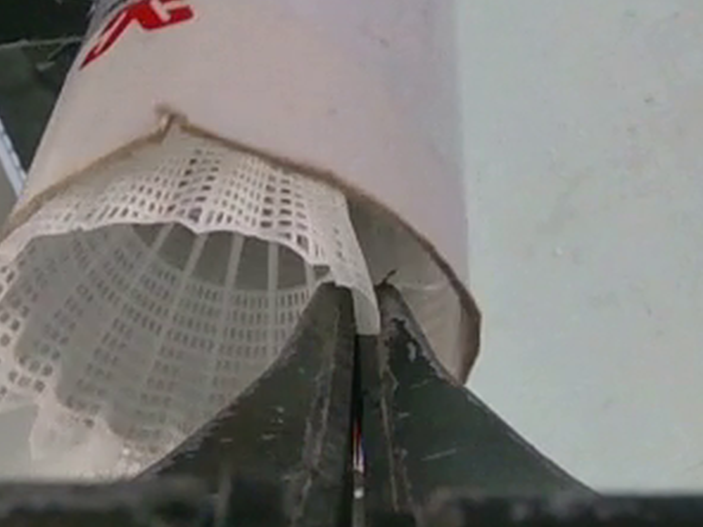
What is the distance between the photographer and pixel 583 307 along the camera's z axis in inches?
16.59

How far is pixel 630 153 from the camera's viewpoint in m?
0.408

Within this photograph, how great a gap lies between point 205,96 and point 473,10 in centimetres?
31.3

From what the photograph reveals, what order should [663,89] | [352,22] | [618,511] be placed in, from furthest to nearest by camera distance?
1. [663,89]
2. [352,22]
3. [618,511]

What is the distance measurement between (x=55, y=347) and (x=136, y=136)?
40mm

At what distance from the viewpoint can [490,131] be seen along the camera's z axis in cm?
43.1

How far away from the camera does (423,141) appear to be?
153 millimetres

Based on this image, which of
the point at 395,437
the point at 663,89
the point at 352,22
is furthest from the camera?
the point at 663,89

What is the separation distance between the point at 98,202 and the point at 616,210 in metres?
0.313

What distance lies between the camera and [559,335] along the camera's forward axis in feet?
1.399

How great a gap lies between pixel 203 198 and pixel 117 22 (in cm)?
4.0

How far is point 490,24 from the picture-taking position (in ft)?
1.399

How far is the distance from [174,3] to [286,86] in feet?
0.082

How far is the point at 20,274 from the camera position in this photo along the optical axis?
0.144 metres

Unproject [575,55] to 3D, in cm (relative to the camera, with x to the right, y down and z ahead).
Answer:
(9.2, -8.5, 41.3)

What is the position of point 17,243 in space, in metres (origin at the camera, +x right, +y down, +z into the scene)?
(-0.045, -0.003, 0.138)

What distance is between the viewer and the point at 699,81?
394 mm

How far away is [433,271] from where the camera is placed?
0.144 meters

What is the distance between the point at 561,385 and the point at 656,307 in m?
0.051

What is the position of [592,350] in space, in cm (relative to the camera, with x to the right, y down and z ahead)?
(9.8, 3.5, 42.1)

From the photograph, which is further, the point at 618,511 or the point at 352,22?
the point at 352,22

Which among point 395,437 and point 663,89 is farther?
point 663,89

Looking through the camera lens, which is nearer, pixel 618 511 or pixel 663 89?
pixel 618 511
